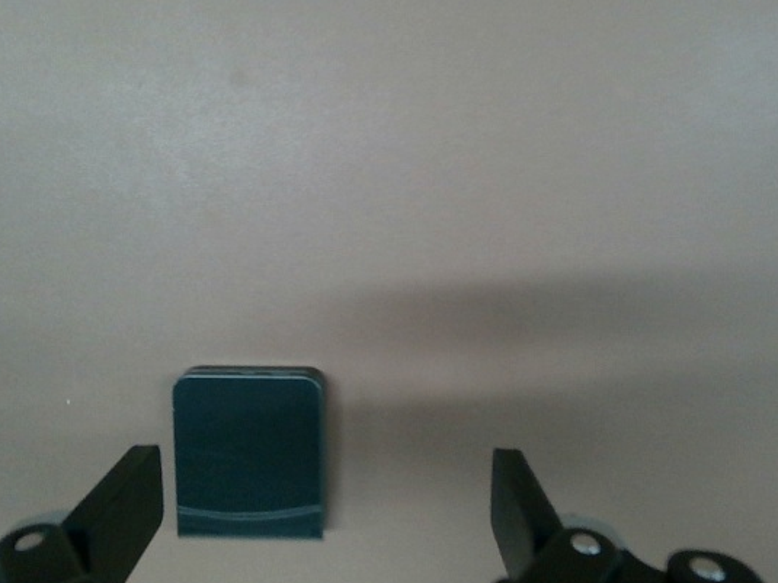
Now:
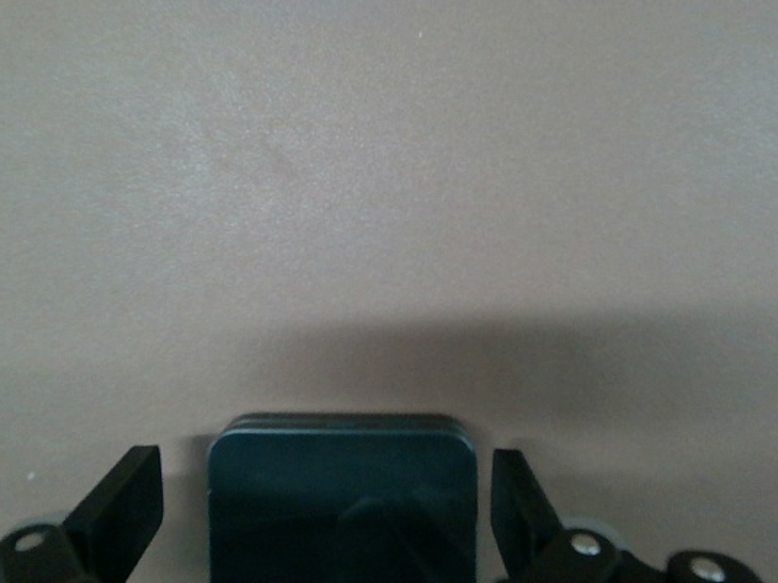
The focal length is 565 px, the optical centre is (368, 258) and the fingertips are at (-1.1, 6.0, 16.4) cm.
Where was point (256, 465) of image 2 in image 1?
[218, 403]
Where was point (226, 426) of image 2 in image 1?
[186, 372]
